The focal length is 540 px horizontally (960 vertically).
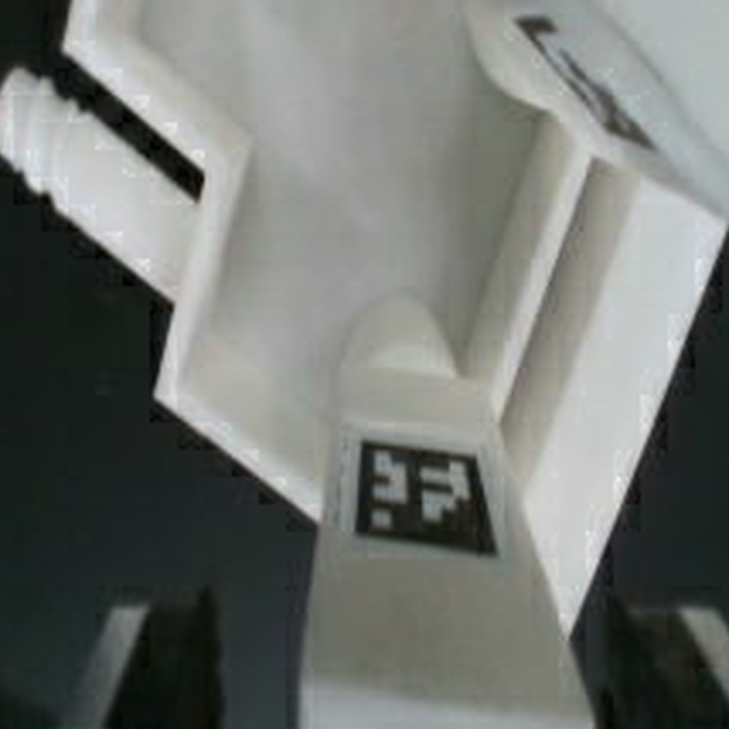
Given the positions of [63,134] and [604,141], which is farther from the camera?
[63,134]

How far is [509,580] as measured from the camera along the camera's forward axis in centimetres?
7.1

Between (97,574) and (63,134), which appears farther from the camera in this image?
(97,574)

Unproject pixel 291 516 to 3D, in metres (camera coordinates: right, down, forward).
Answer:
(-0.021, 0.025, 0.158)

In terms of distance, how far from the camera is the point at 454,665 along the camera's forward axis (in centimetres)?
6.0

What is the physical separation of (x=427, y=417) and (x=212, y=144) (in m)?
0.06

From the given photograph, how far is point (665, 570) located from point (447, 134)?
0.331 ft

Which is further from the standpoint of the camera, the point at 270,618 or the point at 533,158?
the point at 270,618

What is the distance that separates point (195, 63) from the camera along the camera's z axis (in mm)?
135

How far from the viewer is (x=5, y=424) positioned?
15.3cm

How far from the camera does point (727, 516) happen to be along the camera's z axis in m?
0.16

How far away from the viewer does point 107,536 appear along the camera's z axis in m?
0.16

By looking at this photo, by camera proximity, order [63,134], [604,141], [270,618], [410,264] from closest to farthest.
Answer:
[604,141] < [63,134] < [410,264] < [270,618]

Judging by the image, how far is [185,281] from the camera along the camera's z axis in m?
0.12

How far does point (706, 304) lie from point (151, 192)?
0.15 m

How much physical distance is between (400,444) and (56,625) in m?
0.13

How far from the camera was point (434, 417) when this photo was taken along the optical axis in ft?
0.34

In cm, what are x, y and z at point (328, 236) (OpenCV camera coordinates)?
(-0.9, -1.9, 14.2)

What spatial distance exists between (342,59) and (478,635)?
0.313 ft

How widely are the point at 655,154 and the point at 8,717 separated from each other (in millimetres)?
196

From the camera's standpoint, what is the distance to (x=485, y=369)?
13.1 cm

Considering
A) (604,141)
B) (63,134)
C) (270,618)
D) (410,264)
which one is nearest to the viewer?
(604,141)

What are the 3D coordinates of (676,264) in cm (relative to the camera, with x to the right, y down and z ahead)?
(6.9, -1.3, 11.9)
